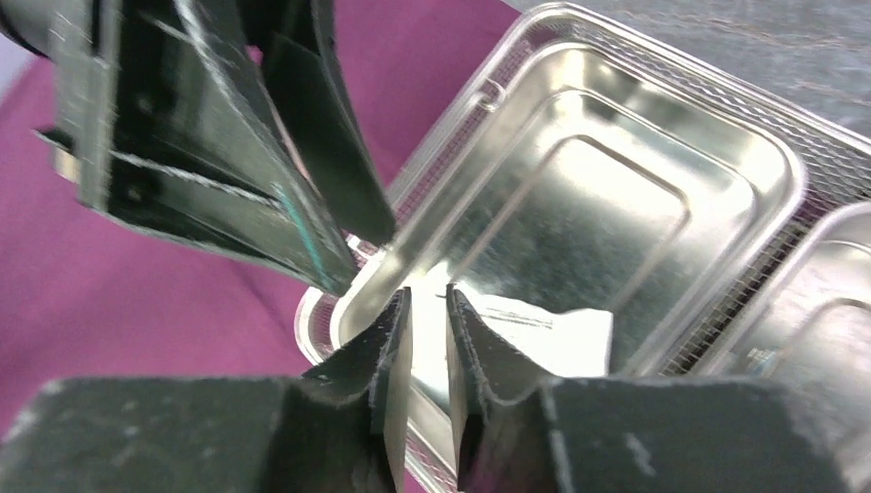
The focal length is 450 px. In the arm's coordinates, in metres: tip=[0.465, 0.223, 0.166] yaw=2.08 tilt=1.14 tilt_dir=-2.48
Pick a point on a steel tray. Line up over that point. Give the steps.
Steel tray: pixel (561, 38)
Going straight down, the gripper lands at: (500, 323)
Error right in the image ≈ 0.050 m
Error up in the image ≈ 0.161 m
Image right, in the arm's axes = (cos(yaw), sin(yaw)) = (cos(2.08), sin(2.08)) = (-0.487, 0.873)
Image up, in the arm's axes = (-sin(yaw), cos(yaw)) = (-0.873, -0.487)
Move = error right * image right + error up * image up = 0.050 * (-0.487, 0.873) + 0.161 * (-0.873, -0.487) = (-0.165, -0.035) m
Target = tip + move = (0.465, 0.223) + (-0.165, -0.035) = (0.300, 0.188) m
Length of the move = sqrt((-0.165)^2 + (-0.035)^2) = 0.169 m
Already lined up (within 0.02 m)? 0.169 >= 0.02, so no
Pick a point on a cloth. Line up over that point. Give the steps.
Cloth: pixel (125, 305)
Going straight down, the gripper lands at: (500, 323)
Error right in the image ≈ -0.351 m
Error up in the image ≈ 0.022 m
Image right, in the arm's axes = (cos(yaw), sin(yaw)) = (cos(2.08), sin(2.08)) = (-0.487, 0.873)
Image up, in the arm's axes = (-sin(yaw), cos(yaw)) = (-0.873, -0.487)
Move = error right * image right + error up * image up = -0.351 * (-0.487, 0.873) + 0.022 * (-0.873, -0.487) = (0.152, -0.317) m
Target = tip + move = (0.465, 0.223) + (0.152, -0.317) = (0.617, -0.094) m
Length of the move = sqrt(0.152^2 + (-0.317)^2) = 0.352 m
Already lined up (within 0.02 m)? 0.352 >= 0.02, so no
